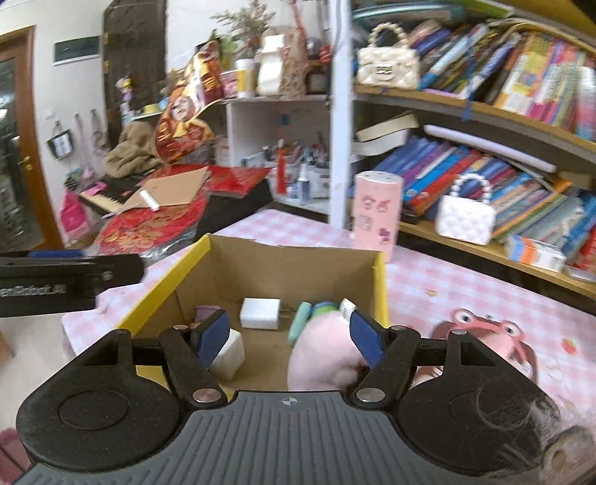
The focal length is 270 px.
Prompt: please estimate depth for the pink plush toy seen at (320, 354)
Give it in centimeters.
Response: 23.7 centimeters

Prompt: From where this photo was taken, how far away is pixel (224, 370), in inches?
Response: 11.2 inches

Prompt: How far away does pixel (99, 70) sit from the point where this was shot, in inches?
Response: 64.3 inches

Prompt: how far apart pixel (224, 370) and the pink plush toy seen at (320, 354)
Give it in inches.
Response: 4.6 inches

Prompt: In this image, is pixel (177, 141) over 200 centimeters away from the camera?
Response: no

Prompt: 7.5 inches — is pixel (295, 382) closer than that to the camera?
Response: no

